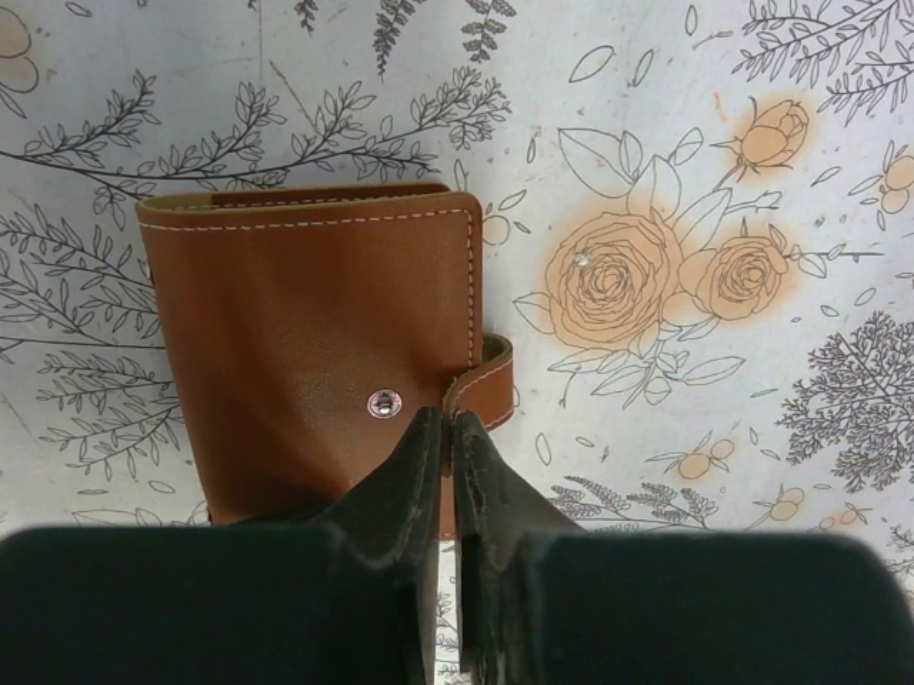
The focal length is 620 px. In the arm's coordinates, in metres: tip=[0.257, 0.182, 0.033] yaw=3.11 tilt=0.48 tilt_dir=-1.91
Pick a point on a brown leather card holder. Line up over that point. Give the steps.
Brown leather card holder: at (322, 281)
Spot straight below the gripper: (442, 405)
Offset right in the image ≈ -0.027 m
Offset up in the image ≈ 0.036 m
Image right, in the arm's axes = (cos(yaw), sin(yaw)) = (cos(3.11), sin(3.11)) = (-1.000, 0.032)
Image up, in the arm's axes = (-sin(yaw), cos(yaw)) = (-0.032, -1.000)
Move = offset right × image right + offset up × image up = -0.027 × (-1.000, 0.032) + 0.036 × (-0.032, -1.000) = (0.026, -0.037) m
Target = tip + move = (0.257, 0.182) + (0.026, -0.037) = (0.283, 0.145) m
Distance to move = √(0.026² + (-0.037)²) = 0.045 m
Lined up to begin with (within 0.02 m)? 0.045 ≥ 0.02, so no
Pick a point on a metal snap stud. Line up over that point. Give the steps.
Metal snap stud: at (384, 403)
Spot straight below the gripper: (442, 405)
Offset right in the image ≈ -0.015 m
Offset up in the image ≈ 0.003 m
Image right, in the arm's axes = (cos(yaw), sin(yaw)) = (cos(3.11), sin(3.11)) = (-1.000, 0.032)
Image up, in the arm's axes = (-sin(yaw), cos(yaw)) = (-0.032, -1.000)
Move = offset right × image right + offset up × image up = -0.015 × (-1.000, 0.032) + 0.003 × (-0.032, -1.000) = (0.015, -0.003) m
Target = tip + move = (0.257, 0.182) + (0.015, -0.003) = (0.272, 0.179) m
Distance to move = √(0.015² + (-0.003)²) = 0.015 m
Lined up to begin with (within 0.02 m)? 0.015 < 0.02, so yes
